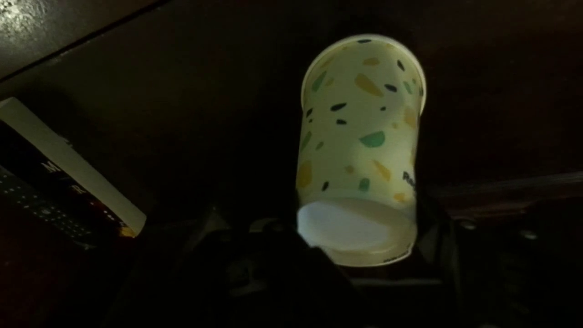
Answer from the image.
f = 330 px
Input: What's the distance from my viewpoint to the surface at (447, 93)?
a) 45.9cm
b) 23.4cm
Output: b
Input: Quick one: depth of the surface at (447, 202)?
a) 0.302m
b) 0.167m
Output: a
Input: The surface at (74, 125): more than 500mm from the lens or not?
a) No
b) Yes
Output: a
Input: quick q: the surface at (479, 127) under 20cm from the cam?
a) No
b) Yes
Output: a
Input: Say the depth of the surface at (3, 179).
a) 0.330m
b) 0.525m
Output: a
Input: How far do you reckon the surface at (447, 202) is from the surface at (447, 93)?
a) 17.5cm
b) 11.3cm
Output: b
